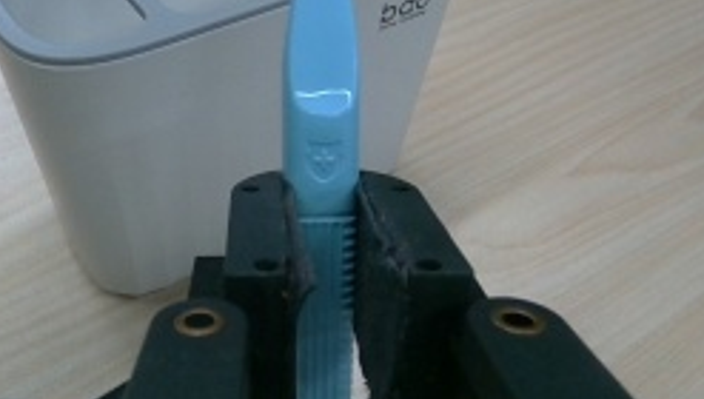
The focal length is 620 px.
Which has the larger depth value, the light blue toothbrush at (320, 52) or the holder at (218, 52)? The holder.
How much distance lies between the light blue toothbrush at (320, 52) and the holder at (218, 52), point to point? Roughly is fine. Roughly 3 in.
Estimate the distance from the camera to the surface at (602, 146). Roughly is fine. Roughly 12 in.
